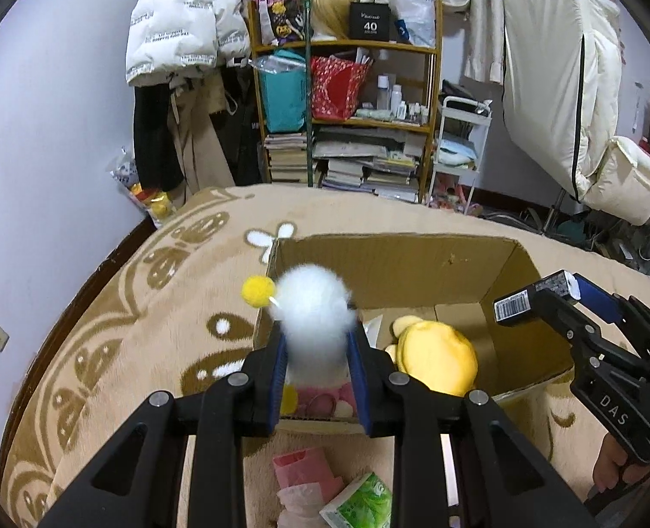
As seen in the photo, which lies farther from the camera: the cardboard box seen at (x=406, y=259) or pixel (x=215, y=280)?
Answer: pixel (x=215, y=280)
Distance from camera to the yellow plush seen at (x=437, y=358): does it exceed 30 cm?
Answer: no
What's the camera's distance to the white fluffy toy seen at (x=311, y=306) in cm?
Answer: about 10.8 cm
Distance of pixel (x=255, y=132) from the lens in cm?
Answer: about 100.5 cm
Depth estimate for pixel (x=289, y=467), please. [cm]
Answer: about 17.0 cm
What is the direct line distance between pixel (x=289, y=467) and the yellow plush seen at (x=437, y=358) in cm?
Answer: about 15.9 cm
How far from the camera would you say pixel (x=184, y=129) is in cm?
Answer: about 82.4 cm
